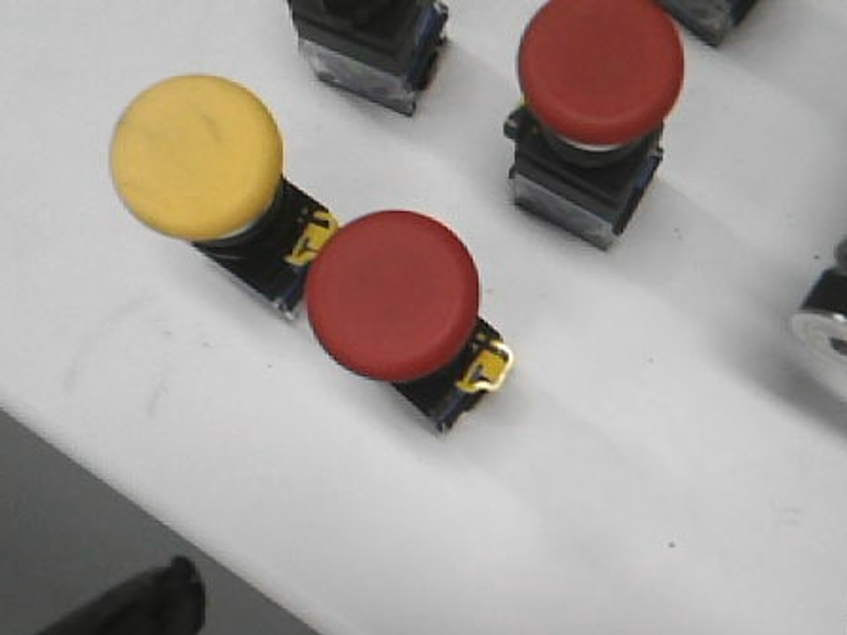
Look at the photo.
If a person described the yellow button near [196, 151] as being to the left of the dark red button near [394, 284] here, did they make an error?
no
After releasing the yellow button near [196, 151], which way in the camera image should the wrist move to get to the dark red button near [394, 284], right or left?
right
